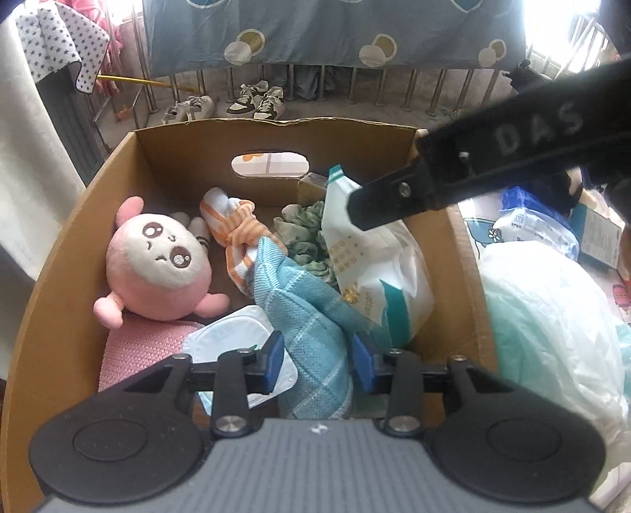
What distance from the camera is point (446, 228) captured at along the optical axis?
0.570ft

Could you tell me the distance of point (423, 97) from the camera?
4.256 ft

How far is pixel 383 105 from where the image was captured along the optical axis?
1.332 meters

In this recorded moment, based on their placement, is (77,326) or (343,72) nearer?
(77,326)

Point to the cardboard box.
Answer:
(55, 276)

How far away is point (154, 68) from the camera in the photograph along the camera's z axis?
1.030 metres

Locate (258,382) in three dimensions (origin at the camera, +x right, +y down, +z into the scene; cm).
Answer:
(-2.0, 4.0, 9.7)

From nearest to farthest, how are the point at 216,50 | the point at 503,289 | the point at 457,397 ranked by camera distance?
1. the point at 457,397
2. the point at 503,289
3. the point at 216,50

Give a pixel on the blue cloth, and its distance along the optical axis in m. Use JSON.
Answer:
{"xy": [312, 316], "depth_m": 0.185}

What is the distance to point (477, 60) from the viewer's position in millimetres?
1002

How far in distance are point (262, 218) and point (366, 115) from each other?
1.205 metres

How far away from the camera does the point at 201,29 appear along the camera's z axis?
0.910 m

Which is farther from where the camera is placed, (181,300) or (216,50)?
(216,50)

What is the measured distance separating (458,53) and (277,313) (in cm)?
148.7

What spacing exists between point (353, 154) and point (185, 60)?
133.3cm

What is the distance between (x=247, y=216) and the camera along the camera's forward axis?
0.870 feet

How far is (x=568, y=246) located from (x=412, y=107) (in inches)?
54.62

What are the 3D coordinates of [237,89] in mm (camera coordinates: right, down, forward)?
(-393, -883, 1222)

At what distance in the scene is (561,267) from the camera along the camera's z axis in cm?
14.3
